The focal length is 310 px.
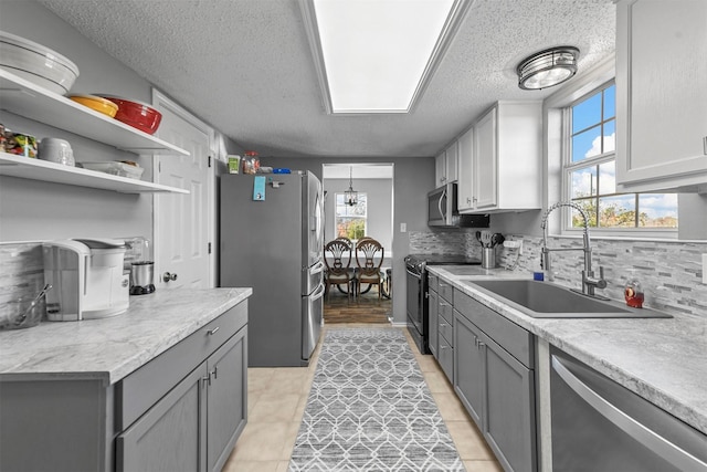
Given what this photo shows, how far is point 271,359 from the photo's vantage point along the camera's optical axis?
2.80 meters

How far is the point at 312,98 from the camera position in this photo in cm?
222

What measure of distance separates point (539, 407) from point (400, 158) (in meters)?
3.31

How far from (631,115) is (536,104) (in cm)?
129

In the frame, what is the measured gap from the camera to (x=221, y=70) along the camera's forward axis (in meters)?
1.82

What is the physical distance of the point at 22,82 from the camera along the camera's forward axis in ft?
2.95

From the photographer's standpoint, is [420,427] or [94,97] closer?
[94,97]

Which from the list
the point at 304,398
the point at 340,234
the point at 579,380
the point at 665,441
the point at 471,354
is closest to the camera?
the point at 665,441

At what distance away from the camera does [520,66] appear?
1.74 metres

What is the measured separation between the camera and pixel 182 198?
2.32m

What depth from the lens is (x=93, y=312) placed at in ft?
3.89

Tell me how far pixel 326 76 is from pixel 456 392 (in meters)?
2.22

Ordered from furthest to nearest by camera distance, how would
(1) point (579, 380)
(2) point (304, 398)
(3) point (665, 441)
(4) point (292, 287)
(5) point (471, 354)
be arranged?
(4) point (292, 287) > (2) point (304, 398) > (5) point (471, 354) > (1) point (579, 380) > (3) point (665, 441)

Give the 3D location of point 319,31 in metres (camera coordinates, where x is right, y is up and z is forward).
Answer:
(-0.16, 0.99, 1.52)

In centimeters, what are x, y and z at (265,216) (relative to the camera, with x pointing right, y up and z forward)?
(-79, 18, 280)

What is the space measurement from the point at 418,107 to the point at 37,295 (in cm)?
240

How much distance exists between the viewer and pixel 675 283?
1.30 m

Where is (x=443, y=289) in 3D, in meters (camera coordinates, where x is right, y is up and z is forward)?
(0.71, -0.42, 2.46)

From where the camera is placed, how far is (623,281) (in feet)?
5.07

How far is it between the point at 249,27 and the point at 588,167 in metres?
2.11

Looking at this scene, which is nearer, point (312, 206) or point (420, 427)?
point (420, 427)

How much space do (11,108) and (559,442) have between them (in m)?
2.24

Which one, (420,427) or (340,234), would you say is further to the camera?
(340,234)
